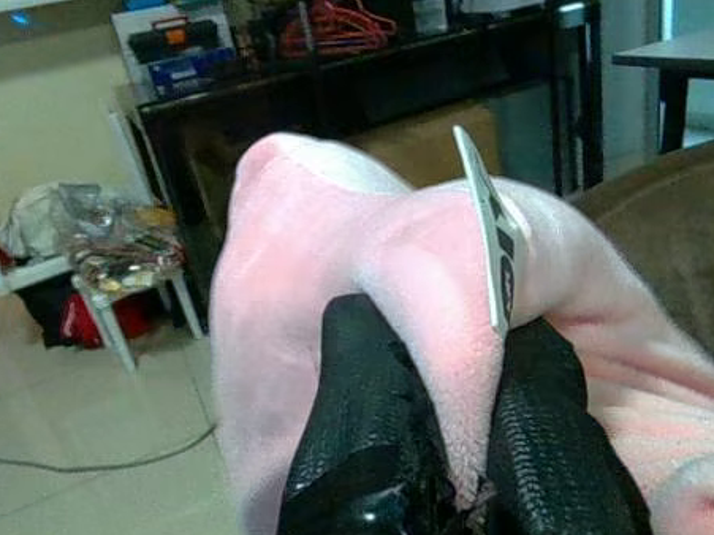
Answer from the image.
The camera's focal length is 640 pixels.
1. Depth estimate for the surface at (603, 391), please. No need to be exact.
11 cm
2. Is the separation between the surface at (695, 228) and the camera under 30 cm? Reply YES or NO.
NO
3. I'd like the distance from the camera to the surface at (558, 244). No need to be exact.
10 cm
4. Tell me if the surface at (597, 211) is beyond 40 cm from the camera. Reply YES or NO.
YES
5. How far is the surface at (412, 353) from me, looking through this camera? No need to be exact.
7 cm
